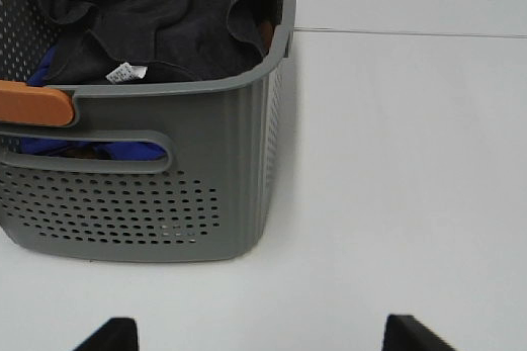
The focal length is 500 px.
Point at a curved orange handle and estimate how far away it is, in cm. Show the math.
Location: (3, 101)
Opposite edges: (2, 122), (7, 81)
Apparent size = sqrt((7 - 2)^2 + (122 - 81)^2) = 41 px
Actual size: about 2.5 cm
Distance = focal length * actual size / apparent size = 500 * 2.5 / 41 = 30.5 cm
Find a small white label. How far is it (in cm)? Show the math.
Location: (124, 72)
Opposite edges: (106, 75), (147, 68)
Apparent size = sqrt((147 - 106)^2 + (75 - 68)^2) = 42 px
Actual size: about 3.8 cm
Distance = focal length * actual size / apparent size = 500 * 3.8 / 42 = 45.2 cm
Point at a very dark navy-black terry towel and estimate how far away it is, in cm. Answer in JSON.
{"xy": [169, 40], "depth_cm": 50.8}
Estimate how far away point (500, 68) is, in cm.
63.6
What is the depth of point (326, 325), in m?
0.396
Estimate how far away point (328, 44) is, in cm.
67.1
